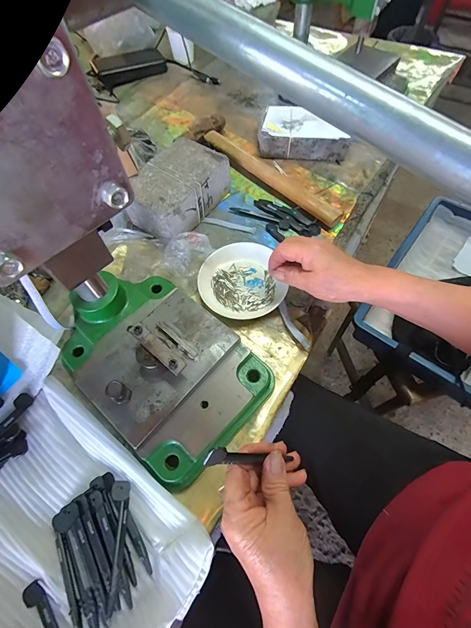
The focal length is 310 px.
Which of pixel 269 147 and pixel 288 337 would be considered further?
pixel 269 147

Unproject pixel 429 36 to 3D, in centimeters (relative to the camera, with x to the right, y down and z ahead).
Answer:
(90.5, -129.5, 145.6)

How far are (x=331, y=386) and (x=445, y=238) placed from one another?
0.473m

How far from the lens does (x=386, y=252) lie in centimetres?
112.8

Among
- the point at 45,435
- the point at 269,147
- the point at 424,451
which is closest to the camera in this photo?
the point at 45,435

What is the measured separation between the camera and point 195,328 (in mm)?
347

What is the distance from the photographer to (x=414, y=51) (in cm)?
68.3

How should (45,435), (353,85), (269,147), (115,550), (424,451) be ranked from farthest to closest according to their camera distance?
(353,85)
(269,147)
(424,451)
(45,435)
(115,550)

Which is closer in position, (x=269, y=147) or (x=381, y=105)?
(x=269, y=147)

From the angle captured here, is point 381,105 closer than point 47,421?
No

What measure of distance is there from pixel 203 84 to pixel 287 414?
0.676m

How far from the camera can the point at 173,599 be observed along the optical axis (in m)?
0.251

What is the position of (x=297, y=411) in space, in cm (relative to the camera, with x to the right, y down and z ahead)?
(8.6, 13.6, 43.4)

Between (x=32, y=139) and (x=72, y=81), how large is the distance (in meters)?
0.025

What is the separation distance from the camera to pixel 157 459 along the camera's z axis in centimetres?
30.4

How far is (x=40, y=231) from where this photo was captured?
135 millimetres

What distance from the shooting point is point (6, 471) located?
0.321 metres

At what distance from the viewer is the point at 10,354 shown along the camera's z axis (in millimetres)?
372

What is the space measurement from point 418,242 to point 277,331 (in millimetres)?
534

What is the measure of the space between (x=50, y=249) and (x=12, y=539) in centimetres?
31.4

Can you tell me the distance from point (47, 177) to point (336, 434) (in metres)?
0.420

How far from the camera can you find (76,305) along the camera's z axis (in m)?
0.352

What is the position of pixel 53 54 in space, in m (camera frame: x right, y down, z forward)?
(-0.058, -0.083, 0.100)
